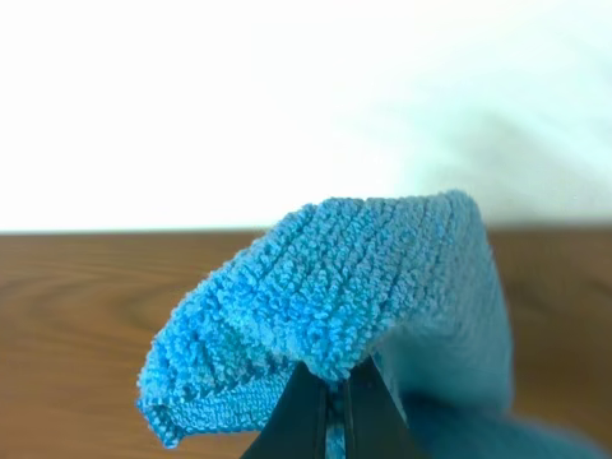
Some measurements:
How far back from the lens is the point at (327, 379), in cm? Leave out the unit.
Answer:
7.4
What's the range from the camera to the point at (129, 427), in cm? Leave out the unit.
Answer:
41.0
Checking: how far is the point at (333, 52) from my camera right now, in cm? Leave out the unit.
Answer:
33.9
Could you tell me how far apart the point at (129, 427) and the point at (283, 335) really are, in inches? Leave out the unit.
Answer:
16.0
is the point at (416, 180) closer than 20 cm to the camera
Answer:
no
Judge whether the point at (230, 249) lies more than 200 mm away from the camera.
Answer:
yes
